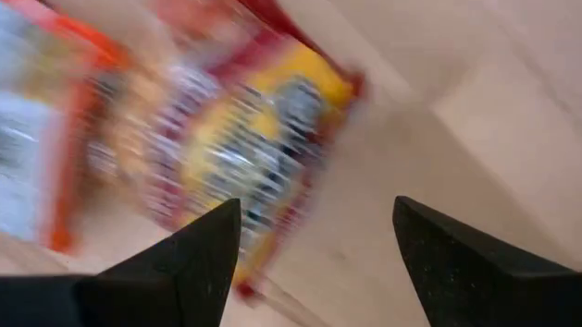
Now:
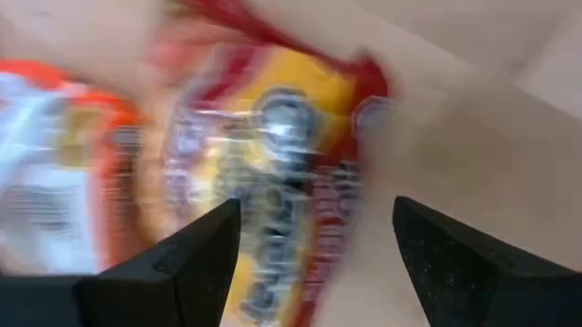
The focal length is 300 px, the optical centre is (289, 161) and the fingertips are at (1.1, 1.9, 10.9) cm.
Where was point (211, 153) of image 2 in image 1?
[217, 113]
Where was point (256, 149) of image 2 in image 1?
[265, 119]
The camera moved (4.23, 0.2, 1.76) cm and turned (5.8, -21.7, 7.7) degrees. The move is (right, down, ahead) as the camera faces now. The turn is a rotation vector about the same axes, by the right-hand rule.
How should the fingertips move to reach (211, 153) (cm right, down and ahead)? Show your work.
In image 1: (217, 113)
Lens distortion: small
Without the rotation = (217, 113) rotated by (-5.8, 21.7, -7.7) degrees = (329, 147)
Disparity in x = 329 − 211 = 118 px
Pixels from centre = 329 − 289 = 40 px
Depth = (focal length × move right − pixels from centre × move ahead) / disparity = (300 × 4.23 − 40 × 1.76) / 118 = (1269 − 70.4) / 118 = 1198.6 / 118 = 10.2 cm
Right of the camera = (x − centre x) × depth / focal length = (211 − 289) × 10.2 / 300 = -2.7 cm
Down from the camera = (y − centre y) × depth / focal length = (153 − 161) × 10.2 / 300 = -0.3 cm
From the fingertips = (right, down, depth) − fingertips = (-2.7, -0.3, 10.2) − (1.1, 1.9, 10.9) = (-3.8, -2.2, -0.7) cm
Between the fingers? no
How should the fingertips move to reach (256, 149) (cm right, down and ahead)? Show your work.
In image 1: (265, 119)
Lens distortion: small
Without the rotation = (265, 119) rotated by (-5.8, 21.7, -7.7) degrees = (377, 145)
Disparity in x = 377 − 256 = 121 px
Pixels from centre = 377 − 289 = 88 px
Depth = (focal length × move right − pixels from centre × move ahead) / disparity = (300 × 4.23 − 88 × 1.76) / 121 = (1269 − 154.88) / 121 = 1114.12 / 121 = 9.2 cm
Right of the camera = (x − centre x) × depth / focal length = (256 − 289) × 9.2 / 300 = -1.0 cm
Down from the camera = (y − centre y) × depth / focal length = (149 − 161) × 9.2 / 300 = -0.4 cm
From the fingertips = (right, down, depth) − fingertips = (-1.0, -0.4, 9.2) − (1.1, 1.9, 10.9) = (-2.1, -2.3, -1.7) cm
Between the fingers? no
